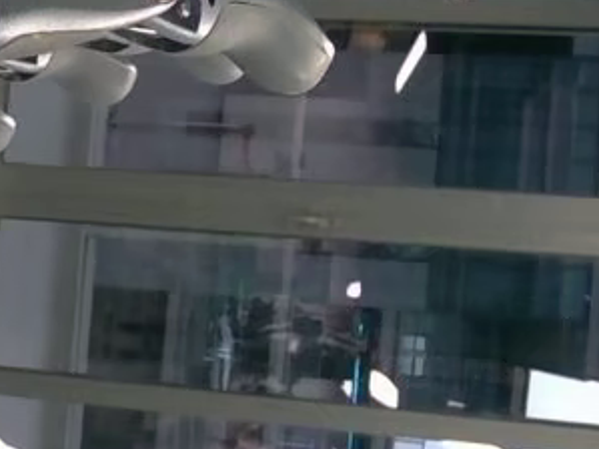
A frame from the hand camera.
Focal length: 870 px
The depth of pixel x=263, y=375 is 2.31 m.
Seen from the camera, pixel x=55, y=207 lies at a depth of 2.36 m.
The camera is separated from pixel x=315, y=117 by 2.41 m.
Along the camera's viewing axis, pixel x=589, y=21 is 2.39 m out.
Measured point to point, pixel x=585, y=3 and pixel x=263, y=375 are 1.24 m apart.
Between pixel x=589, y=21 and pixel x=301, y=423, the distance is 1.24 m.
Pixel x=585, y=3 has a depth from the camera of 2.40 m.
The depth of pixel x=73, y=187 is 2.37 m.
